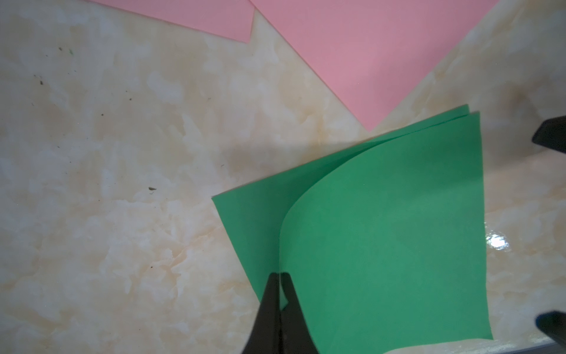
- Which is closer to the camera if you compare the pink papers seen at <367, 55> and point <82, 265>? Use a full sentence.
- Out of the pink papers seen at <367, 55> and point <82, 265>, closest to the camera is the pink papers seen at <367, 55>.
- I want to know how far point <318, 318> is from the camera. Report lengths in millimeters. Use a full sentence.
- Point <318, 318> appears at a camera distance of 178 mm.
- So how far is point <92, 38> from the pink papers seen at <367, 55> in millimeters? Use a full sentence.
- The pink papers seen at <367, 55> lies at a distance from point <92, 38> of about 177 mm.
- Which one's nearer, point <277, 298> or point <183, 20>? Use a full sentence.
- Between point <183, 20> and point <277, 298>, the nearer to the camera turns out to be point <277, 298>.
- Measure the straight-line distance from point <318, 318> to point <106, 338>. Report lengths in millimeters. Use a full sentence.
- Taking depth into account, point <318, 318> and point <106, 338> are 227 mm apart.
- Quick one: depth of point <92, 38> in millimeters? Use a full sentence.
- The range from the camera to point <92, 38> is 129 mm.
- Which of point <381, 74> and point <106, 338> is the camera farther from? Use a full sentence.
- Measured from the camera, the farther of point <381, 74> and point <106, 338> is point <106, 338>.
